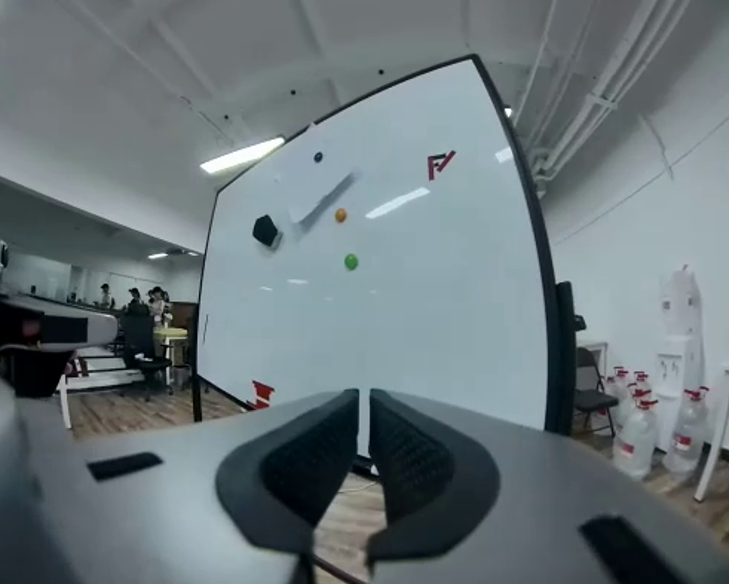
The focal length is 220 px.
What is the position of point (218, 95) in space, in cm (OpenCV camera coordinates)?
(-192.9, -257.0, 202.7)

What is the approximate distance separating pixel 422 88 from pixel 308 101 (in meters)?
2.931

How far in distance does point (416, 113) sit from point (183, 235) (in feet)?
14.755

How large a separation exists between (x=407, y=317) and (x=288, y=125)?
3.628 m

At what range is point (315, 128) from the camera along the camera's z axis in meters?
0.596

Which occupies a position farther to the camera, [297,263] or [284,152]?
[284,152]

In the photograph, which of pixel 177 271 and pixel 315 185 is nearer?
pixel 315 185

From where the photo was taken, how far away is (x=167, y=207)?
288.2 centimetres

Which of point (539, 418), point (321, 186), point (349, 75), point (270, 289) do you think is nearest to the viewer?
point (539, 418)

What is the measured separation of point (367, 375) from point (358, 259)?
0.228 m

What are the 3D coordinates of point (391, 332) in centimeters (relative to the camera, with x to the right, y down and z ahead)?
(4.8, 7.2, 39.5)

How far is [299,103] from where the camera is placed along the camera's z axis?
2.363m

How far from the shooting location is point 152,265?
435.3cm

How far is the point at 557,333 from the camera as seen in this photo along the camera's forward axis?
0.843 feet

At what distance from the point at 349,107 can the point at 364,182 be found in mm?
304

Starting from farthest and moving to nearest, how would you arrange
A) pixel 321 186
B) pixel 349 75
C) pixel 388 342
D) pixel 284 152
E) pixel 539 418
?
pixel 349 75 > pixel 284 152 > pixel 321 186 > pixel 388 342 > pixel 539 418

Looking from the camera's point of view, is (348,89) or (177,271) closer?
(348,89)

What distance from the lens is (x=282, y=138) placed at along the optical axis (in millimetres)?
2038

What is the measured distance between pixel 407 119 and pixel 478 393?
1.870ft

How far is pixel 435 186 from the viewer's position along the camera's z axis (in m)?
0.384

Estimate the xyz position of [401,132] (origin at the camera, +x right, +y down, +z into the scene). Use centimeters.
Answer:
(8.6, -35.9, 43.7)

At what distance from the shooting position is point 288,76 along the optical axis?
6.389 ft

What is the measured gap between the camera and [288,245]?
580mm
